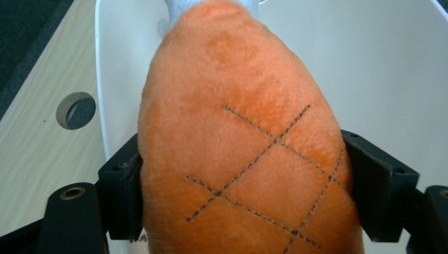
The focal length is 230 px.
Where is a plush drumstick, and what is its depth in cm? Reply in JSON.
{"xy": [246, 174], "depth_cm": 6.3}
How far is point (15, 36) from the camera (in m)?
1.087
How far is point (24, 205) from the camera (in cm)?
24.7
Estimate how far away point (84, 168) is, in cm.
25.6
